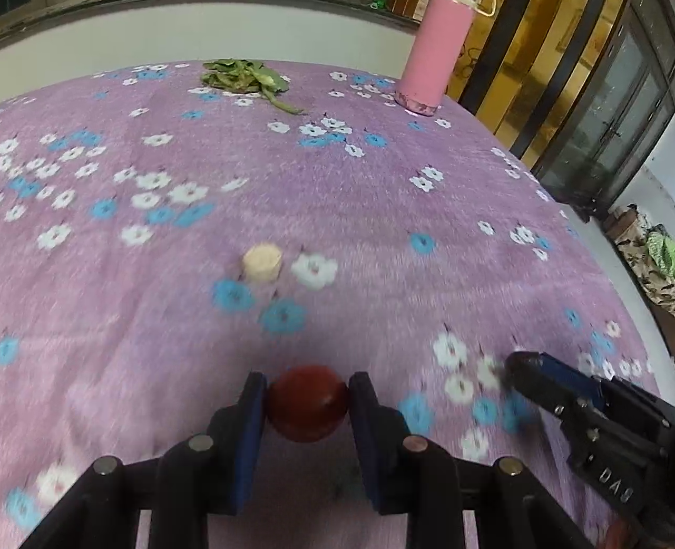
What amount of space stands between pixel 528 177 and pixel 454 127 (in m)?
0.129

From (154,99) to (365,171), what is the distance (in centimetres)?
24.8

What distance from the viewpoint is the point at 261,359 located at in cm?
14.7

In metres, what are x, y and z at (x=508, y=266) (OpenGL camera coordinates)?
(0.148, 0.009, -0.253)

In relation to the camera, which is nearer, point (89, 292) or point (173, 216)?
point (89, 292)

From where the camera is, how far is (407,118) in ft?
1.289

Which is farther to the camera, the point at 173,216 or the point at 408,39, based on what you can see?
the point at 408,39

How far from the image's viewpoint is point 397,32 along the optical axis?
0.961 meters

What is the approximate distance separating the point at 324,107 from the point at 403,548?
40.1cm

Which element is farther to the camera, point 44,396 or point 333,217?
point 333,217

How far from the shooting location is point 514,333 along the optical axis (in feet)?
0.683

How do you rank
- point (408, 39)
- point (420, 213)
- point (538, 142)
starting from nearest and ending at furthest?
point (420, 213) → point (408, 39) → point (538, 142)

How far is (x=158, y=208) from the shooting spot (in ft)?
0.616

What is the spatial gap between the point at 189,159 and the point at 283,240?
0.372 ft

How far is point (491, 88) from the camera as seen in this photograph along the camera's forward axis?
1.022 m

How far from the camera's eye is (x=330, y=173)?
0.258 metres

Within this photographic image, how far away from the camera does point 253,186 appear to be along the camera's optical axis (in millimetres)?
222

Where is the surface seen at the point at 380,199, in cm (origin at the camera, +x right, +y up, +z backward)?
(3.5, 6.0, -25.4)

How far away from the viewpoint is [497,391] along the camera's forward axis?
0.573 ft

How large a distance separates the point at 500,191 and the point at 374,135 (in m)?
0.158

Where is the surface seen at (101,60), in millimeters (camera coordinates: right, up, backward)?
(-718, 711, -652)

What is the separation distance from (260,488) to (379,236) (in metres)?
0.173

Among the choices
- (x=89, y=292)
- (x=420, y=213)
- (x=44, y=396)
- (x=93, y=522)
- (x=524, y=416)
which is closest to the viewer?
(x=93, y=522)
